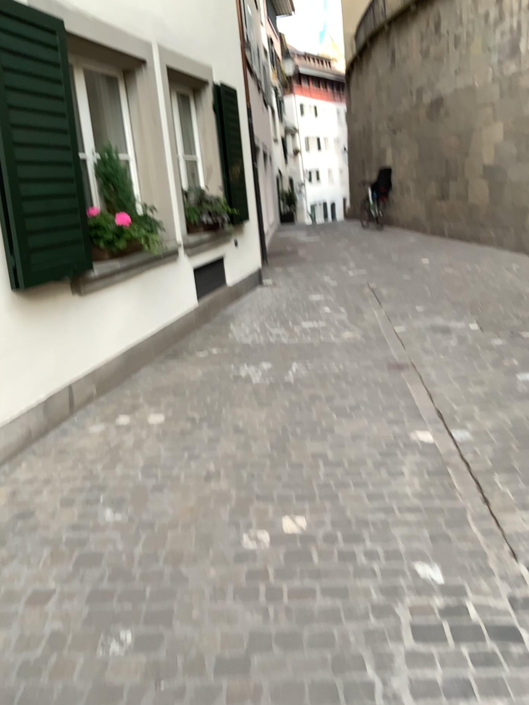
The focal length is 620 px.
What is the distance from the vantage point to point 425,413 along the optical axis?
12.3 ft

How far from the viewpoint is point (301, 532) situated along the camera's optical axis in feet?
8.46

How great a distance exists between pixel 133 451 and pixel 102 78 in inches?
121

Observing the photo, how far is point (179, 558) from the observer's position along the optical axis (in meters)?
2.43

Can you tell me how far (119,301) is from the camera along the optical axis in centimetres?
462

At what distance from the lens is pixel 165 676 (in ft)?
6.15

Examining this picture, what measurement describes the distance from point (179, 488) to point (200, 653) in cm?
108

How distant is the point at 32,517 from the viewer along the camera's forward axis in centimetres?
278

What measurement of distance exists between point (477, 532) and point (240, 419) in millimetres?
1657

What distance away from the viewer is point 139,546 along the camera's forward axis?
252 cm

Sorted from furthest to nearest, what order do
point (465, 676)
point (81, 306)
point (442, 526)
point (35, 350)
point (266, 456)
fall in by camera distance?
point (81, 306) > point (35, 350) > point (266, 456) > point (442, 526) > point (465, 676)

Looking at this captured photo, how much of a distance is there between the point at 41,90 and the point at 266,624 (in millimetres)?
3018

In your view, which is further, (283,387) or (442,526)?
(283,387)

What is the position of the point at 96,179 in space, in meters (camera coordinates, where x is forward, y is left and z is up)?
(4.63, 1.26, 1.29)

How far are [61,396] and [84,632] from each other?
2006 millimetres

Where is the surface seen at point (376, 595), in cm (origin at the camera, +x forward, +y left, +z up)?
(219, -39, -85)

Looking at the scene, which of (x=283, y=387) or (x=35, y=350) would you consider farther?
(x=283, y=387)

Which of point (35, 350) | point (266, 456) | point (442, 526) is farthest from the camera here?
point (35, 350)

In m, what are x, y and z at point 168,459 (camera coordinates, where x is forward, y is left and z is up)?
(3.29, 0.51, -0.57)

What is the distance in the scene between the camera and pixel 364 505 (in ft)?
9.07

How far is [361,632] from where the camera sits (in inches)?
79.4

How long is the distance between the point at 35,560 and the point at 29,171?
207 centimetres

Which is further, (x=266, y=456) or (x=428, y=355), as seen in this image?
(x=428, y=355)
